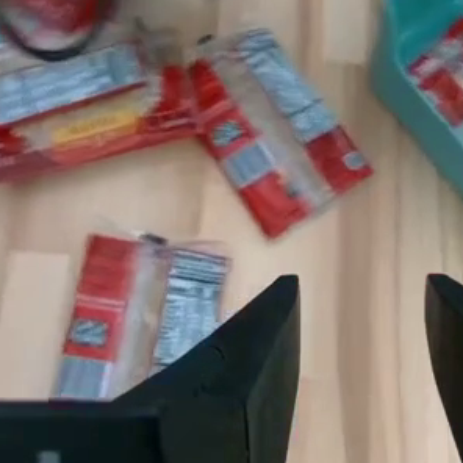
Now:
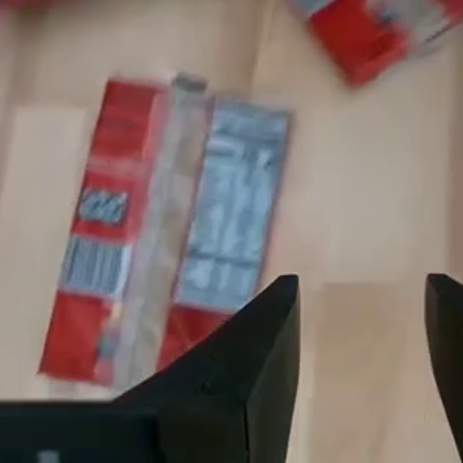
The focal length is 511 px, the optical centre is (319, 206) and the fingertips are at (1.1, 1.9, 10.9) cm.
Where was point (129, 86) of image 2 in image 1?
[108, 243]
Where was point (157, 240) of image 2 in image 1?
[131, 356]
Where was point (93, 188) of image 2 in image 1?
[82, 318]
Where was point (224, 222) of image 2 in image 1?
[180, 340]
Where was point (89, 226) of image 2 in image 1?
[79, 347]
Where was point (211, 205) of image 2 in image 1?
[171, 328]
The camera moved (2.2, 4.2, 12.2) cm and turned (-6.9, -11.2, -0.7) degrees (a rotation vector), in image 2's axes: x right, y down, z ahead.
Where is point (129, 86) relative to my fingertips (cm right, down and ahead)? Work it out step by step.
In image 1: (108, 243)
Lens distortion: small
Without the rotation = (108, 243) rotated by (6.9, 11.2, 0.7) degrees = (218, 179)
Shift in y = 179 - 86 = 93 px
Pixels from centre = 179 - 206 = -27 px
Depth = (focal length * move down - pixels from centre * move ahead) / shift = (511 * 4.2 - (-27) * 12.2) / 93 = (2146.2 - (-329.4)) / 93 = 2475.6 / 93 = 26.6 cm
Right of the camera = (x - centre x) * depth / focal length = (129 - 319) * 26.6 / 511 = -9.9 cm
Down from the camera = (y - centre y) * depth / focal length = (86 - 206) * 26.6 / 511 = -6.2 cm
Offset = (right, down, depth) - fingertips = (-9.9, -6.2, 26.6) - (1.1, 1.9, 10.9) = (-11.0, -8.1, 15.7) cm
Between the fingers? no
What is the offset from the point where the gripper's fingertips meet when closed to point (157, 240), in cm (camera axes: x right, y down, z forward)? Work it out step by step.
In image 1: (131, 356)
Lens distortion: small
Without the rotation = (131, 356) rotated by (6.9, 11.2, 0.7) degrees = (240, 284)
Shift in x = 240 - 157 = 83 px
Pixels from centre = 240 - 319 = -79 px
Depth = (focal length * move right - pixels from centre * move ahead) / shift = (511 * 2.2 - (-79) * 12.2) / 83 = (1124.2 - (-963.8)) / 83 = 2088 / 83 = 25.2 cm
Right of the camera = (x - centre x) * depth / focal length = (157 - 319) * 25.2 / 511 = -8.0 cm
Down from the camera = (y - centre y) * depth / focal length = (240 - 206) * 25.2 / 511 = 1.7 cm
Offset = (right, down, depth) - fingertips = (-8.0, 1.7, 25.2) - (1.1, 1.9, 10.9) = (-9.1, -0.2, 14.3) cm
Between the fingers? no
